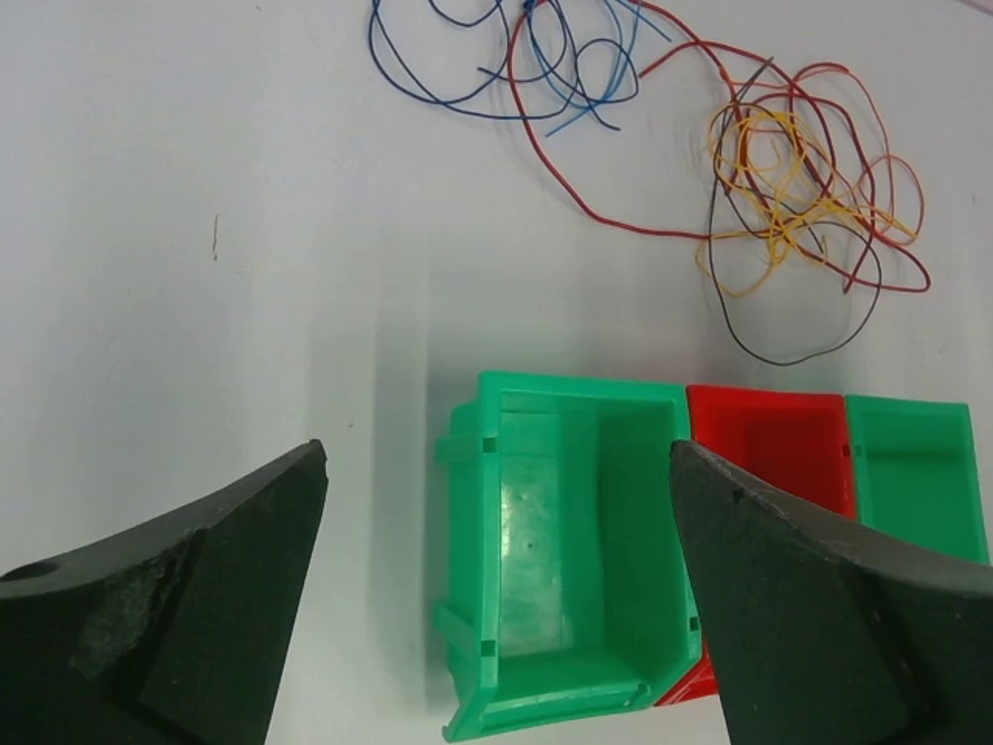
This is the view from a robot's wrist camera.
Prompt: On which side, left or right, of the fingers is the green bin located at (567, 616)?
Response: right

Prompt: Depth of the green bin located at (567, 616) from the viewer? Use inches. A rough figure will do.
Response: about 14 inches

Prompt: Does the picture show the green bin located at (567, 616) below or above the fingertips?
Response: below

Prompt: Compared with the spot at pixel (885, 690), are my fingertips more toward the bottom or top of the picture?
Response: top

